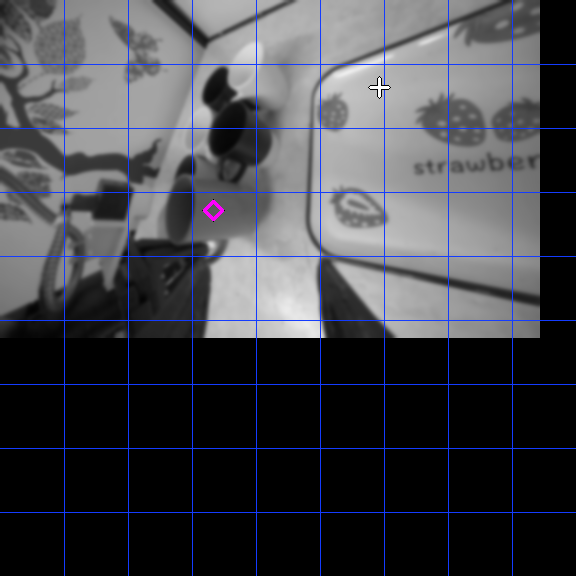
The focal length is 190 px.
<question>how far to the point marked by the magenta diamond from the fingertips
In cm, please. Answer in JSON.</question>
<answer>{"estimate_cm": 15.0}</answer>
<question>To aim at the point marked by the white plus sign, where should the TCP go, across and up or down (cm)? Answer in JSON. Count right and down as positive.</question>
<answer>{"right_cm": 16.8, "down_cm": -5.4}</answer>
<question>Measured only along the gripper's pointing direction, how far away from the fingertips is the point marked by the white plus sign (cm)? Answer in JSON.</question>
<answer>{"estimate_cm": 21.5}</answer>
